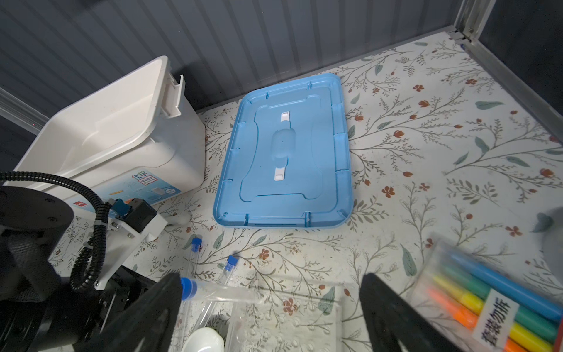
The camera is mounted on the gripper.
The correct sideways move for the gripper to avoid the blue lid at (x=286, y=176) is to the left.
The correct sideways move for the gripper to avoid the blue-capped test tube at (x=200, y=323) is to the right.
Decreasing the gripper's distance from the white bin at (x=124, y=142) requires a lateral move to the left.
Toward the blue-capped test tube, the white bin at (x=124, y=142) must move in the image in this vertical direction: down.
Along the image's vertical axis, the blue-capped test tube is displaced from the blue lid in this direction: down.
